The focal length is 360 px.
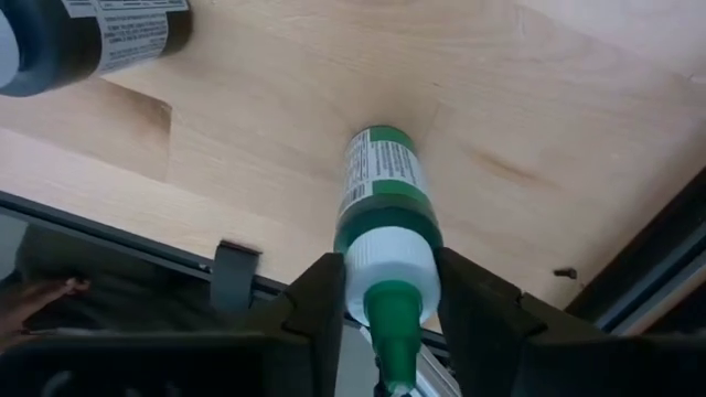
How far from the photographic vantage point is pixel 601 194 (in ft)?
0.578

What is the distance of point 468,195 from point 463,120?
41mm

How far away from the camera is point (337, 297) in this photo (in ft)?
0.262

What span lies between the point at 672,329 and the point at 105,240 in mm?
338

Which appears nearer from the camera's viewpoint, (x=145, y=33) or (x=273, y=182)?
(x=145, y=33)

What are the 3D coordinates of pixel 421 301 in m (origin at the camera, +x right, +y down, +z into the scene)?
(0.017, 0.026, 0.090)

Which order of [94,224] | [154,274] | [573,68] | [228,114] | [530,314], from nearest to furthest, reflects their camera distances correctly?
[530,314]
[573,68]
[228,114]
[94,224]
[154,274]

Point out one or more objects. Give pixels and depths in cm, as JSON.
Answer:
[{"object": "green bottle", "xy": [385, 210], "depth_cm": 10.5}]

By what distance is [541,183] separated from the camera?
176 millimetres

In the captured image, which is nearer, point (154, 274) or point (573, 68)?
point (573, 68)

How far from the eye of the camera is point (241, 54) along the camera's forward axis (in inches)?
6.13

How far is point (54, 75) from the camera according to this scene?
9.8 cm

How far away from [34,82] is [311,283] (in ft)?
0.306

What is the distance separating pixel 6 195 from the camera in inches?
8.31

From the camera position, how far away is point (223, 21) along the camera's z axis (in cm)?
14.9

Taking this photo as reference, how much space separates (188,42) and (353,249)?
0.124 metres

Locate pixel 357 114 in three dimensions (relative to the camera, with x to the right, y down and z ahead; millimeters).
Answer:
(2, -40, 165)

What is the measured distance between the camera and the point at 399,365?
76 mm
